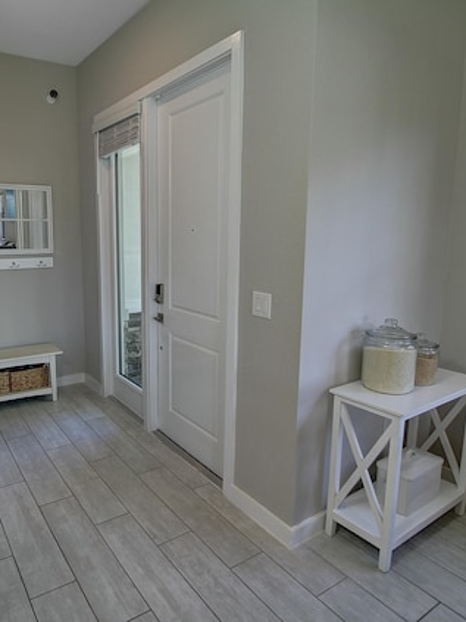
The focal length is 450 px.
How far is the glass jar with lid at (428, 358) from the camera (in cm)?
213.1
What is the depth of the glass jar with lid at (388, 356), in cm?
202.9
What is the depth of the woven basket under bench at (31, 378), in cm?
379.9
